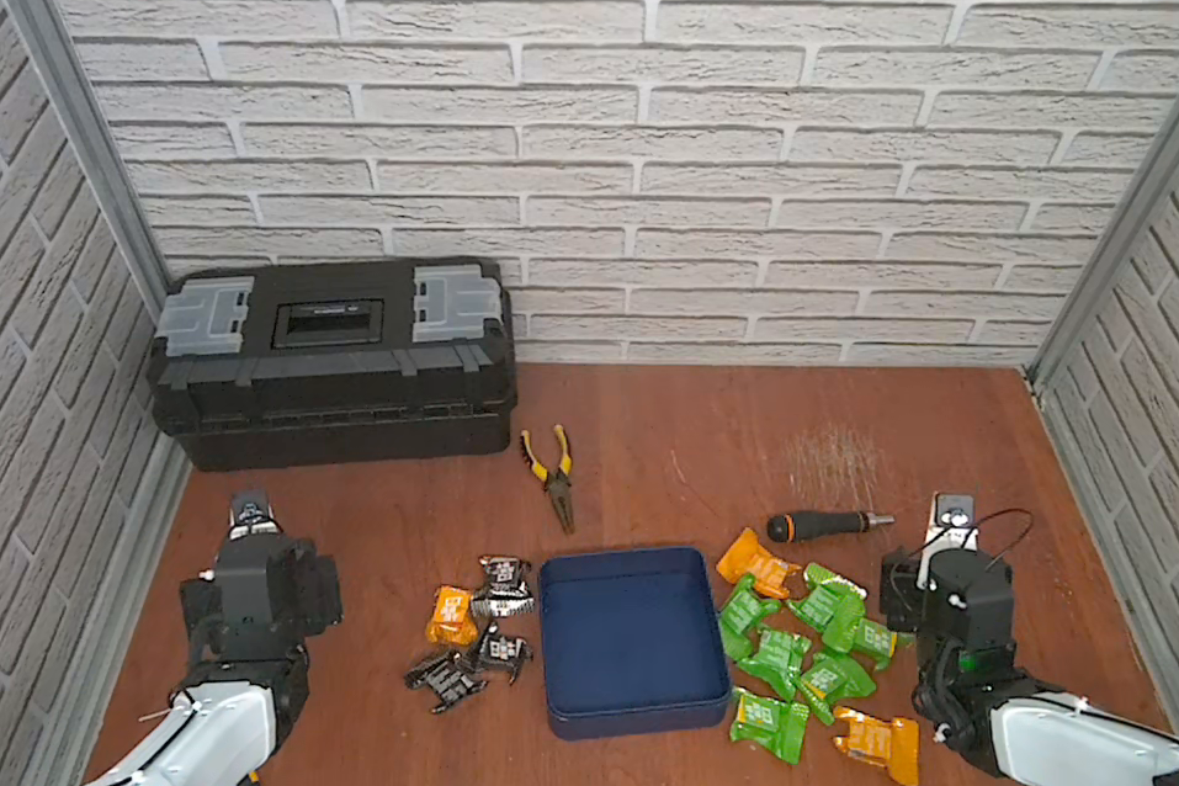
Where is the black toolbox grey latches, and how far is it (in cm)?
(355, 359), 99.9 cm
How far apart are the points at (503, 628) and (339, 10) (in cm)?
66.1
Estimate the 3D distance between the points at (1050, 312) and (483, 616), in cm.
85.5
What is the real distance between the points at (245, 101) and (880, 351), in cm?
87.5
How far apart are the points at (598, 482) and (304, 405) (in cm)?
36.1
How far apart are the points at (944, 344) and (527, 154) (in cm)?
64.0
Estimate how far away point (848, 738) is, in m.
0.892
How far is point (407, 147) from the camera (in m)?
1.015
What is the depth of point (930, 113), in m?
0.987
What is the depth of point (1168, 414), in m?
1.017
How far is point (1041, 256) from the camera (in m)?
1.134
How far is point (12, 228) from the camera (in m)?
0.872
